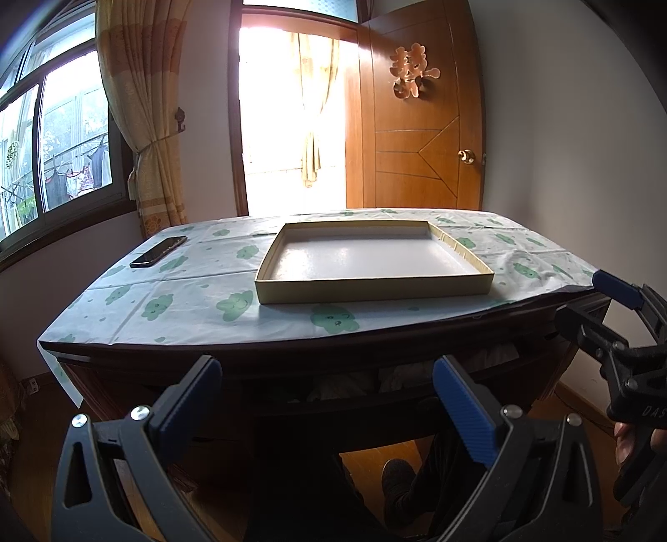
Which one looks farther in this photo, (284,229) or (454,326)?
(284,229)

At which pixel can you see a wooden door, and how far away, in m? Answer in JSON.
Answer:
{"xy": [421, 124], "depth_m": 0.897}

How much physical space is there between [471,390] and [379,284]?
0.198 m

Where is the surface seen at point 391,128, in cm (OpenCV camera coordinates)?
(30.8, -74.6, 102.7)

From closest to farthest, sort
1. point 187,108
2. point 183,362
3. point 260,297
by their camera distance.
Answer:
point 183,362
point 260,297
point 187,108

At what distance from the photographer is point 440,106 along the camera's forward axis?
784 mm

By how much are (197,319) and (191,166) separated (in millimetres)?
993

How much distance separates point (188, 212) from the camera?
1002mm

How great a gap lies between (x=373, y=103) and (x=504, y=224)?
90.3cm

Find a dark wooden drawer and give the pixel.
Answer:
(367, 410)

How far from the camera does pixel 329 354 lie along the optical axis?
0.746ft

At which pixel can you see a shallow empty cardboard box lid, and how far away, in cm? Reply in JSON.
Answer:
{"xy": [375, 287], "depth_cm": 27.5}

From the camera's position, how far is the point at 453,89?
699mm

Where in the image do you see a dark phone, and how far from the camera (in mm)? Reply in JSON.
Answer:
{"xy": [159, 251], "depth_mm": 445}

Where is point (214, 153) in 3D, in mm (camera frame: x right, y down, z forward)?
(-505, -593, 963)

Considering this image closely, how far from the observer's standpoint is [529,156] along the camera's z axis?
2.071ft

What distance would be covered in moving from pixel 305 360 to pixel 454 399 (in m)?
0.157

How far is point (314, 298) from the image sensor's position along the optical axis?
27.8 cm

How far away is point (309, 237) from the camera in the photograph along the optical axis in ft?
1.598

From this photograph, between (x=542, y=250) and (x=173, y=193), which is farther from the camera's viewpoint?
(x=173, y=193)

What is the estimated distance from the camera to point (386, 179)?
1.174 metres
